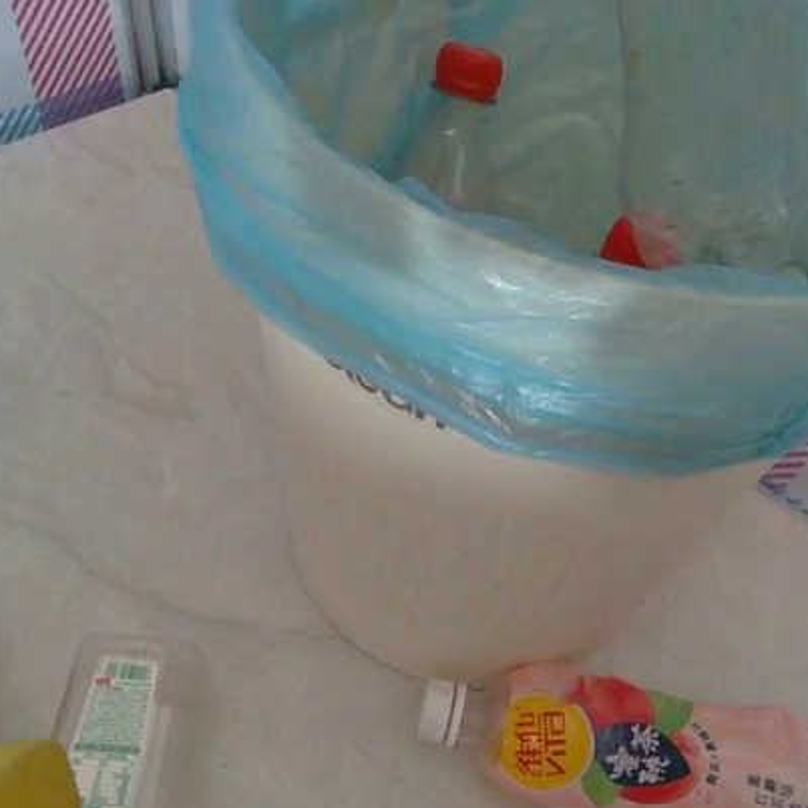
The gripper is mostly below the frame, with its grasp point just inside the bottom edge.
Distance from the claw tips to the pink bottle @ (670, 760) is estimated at 12.1 in.
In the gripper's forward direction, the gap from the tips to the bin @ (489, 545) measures 7.4 in.
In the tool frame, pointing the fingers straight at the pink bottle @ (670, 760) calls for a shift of 3.8 in to the right and 8.1 in down.
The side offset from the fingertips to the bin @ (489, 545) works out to 0.3 in to the right.
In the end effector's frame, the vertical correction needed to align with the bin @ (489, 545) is 3.1 in down.
